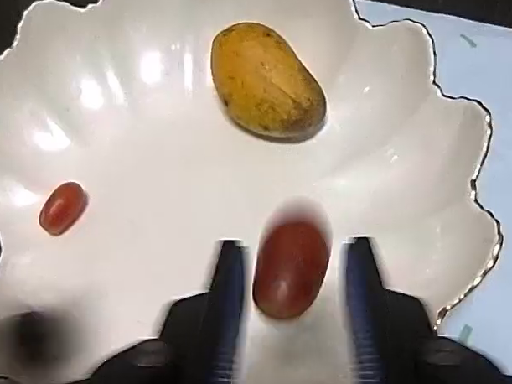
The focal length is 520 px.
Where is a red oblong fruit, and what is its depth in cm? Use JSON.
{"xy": [292, 254], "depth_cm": 11.1}
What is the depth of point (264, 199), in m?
0.264
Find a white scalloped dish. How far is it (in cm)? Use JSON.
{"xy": [101, 96], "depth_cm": 30.0}
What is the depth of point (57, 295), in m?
0.224
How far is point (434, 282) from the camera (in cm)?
18.9
